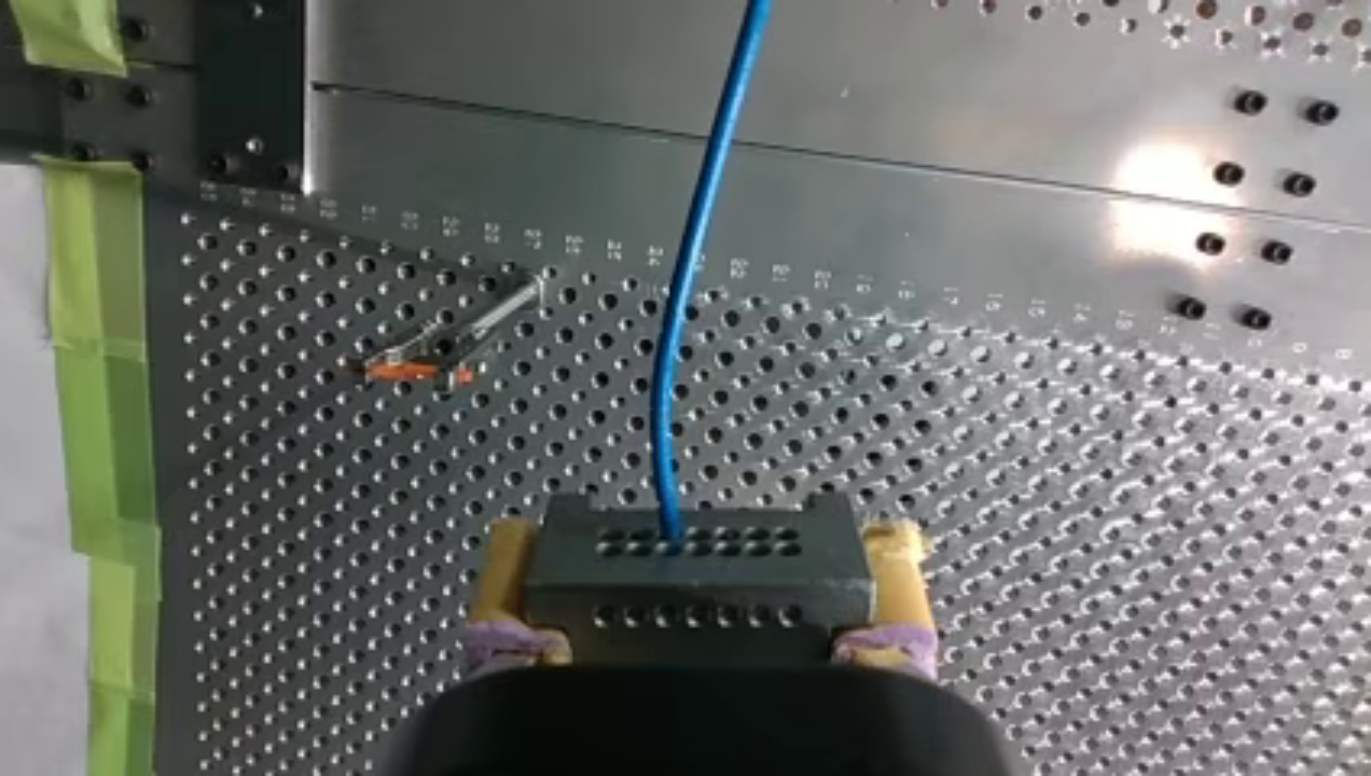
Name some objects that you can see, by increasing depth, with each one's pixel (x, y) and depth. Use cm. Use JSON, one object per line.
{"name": "metal tool with orange", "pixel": [444, 354], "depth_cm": 35.9}
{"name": "green tape strip", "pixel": [95, 211], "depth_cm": 48.0}

